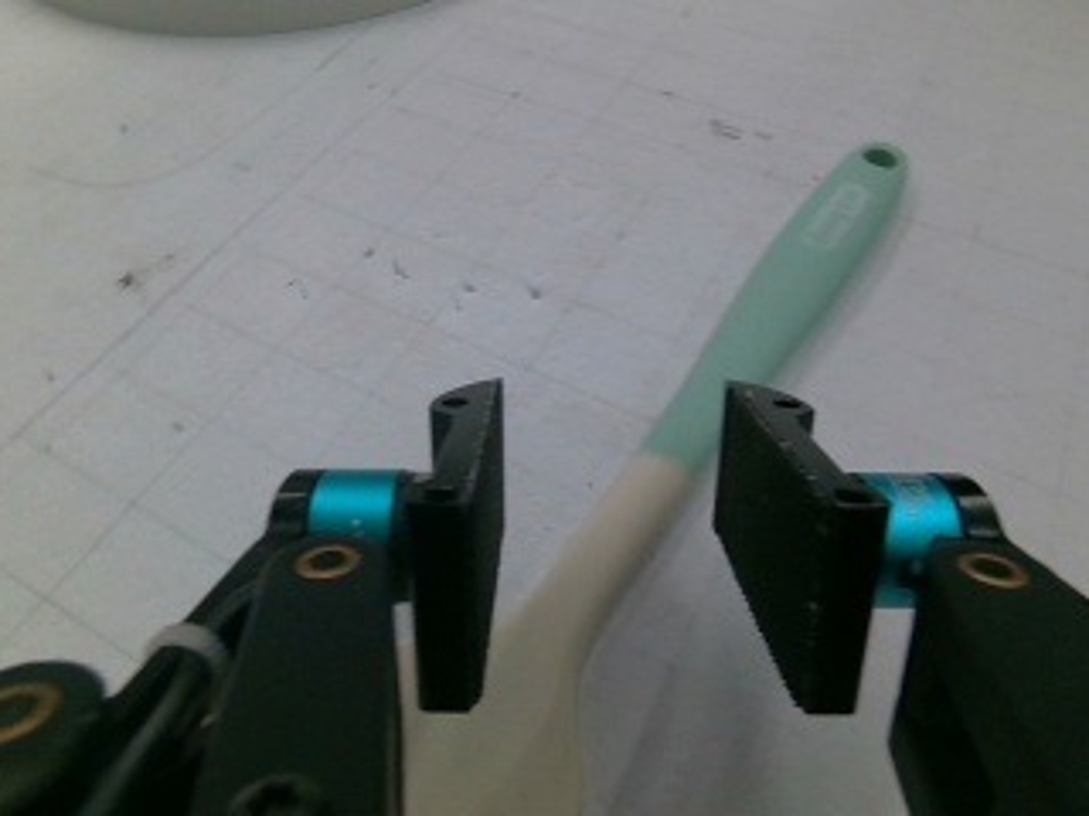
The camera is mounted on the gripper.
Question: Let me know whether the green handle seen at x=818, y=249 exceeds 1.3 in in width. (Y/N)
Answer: N

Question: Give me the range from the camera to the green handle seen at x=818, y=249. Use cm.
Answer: 15.8 cm

